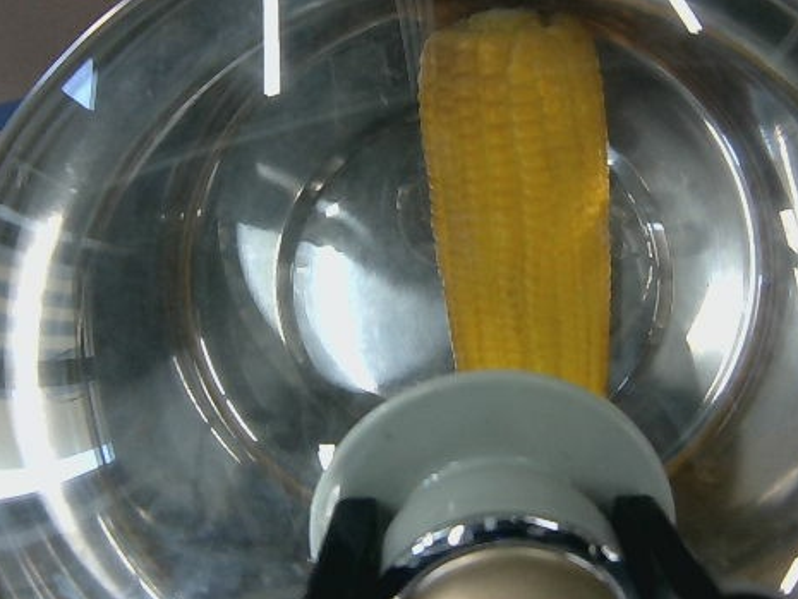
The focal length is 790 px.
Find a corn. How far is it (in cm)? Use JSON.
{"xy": [512, 112], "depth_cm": 20.0}
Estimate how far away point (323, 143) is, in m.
0.255
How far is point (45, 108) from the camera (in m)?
0.160
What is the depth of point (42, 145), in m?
0.164
